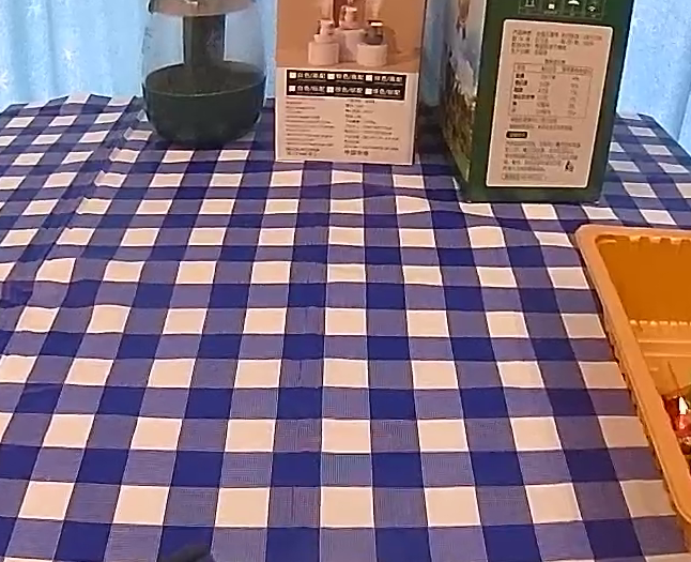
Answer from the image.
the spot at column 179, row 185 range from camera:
0.725 meters
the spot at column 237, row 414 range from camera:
0.472 meters
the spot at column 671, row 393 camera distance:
0.462 meters
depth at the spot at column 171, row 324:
0.546 meters
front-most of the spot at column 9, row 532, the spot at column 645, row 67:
the spot at column 9, row 532
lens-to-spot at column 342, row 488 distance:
0.423 meters
